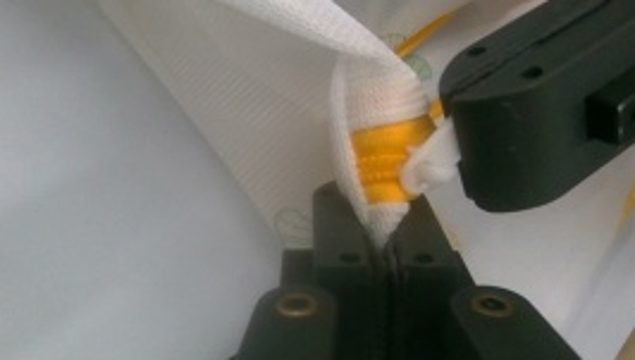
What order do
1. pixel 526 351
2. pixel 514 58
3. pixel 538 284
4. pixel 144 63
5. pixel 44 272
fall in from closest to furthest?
pixel 526 351 → pixel 514 58 → pixel 44 272 → pixel 144 63 → pixel 538 284

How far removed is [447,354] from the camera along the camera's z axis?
75 mm

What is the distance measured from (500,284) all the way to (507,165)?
11.0cm

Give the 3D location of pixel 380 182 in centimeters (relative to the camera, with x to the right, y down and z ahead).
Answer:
(1.1, 0.0, 9.4)

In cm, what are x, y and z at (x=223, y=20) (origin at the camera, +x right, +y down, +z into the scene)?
(-1.9, -3.3, 10.6)

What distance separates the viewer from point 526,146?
81 mm

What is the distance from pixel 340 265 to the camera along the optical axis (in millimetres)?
81

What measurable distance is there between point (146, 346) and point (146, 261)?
20 mm

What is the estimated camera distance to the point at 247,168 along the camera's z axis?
0.426ft

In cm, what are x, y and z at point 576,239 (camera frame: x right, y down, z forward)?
(10.3, 2.4, 20.6)

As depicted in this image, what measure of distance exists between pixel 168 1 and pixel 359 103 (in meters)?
0.050

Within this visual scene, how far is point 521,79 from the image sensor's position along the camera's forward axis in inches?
3.13

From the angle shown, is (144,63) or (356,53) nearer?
(356,53)

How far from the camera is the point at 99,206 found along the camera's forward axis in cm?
12.6

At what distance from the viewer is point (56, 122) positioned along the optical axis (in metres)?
0.126

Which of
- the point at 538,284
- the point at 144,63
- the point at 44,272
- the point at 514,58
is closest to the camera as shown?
the point at 514,58

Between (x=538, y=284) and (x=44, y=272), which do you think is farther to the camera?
(x=538, y=284)

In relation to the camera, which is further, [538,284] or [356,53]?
[538,284]

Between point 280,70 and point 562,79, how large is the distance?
55mm

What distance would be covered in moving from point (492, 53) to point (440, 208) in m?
0.093

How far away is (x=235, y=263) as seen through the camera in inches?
5.42

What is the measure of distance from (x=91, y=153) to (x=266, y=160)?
4.4cm

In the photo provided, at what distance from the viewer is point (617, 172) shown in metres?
0.230
